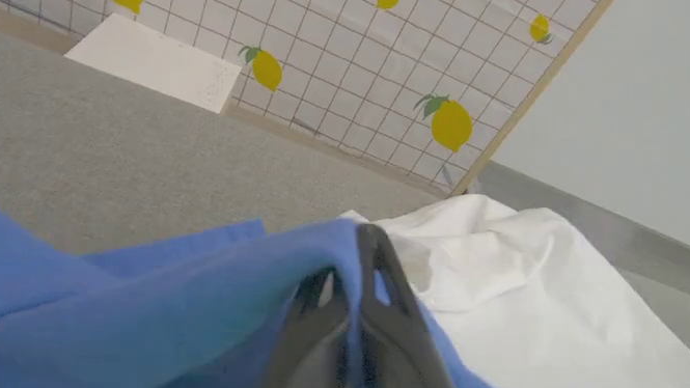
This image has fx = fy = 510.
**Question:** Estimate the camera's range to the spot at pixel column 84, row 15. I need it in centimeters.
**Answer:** 83.5

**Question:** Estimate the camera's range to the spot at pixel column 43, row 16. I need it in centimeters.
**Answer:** 84.0

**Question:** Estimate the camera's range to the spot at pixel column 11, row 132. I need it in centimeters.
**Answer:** 27.6

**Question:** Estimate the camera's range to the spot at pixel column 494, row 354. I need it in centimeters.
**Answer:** 31.1

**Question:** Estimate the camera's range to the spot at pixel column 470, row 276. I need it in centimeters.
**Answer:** 34.6

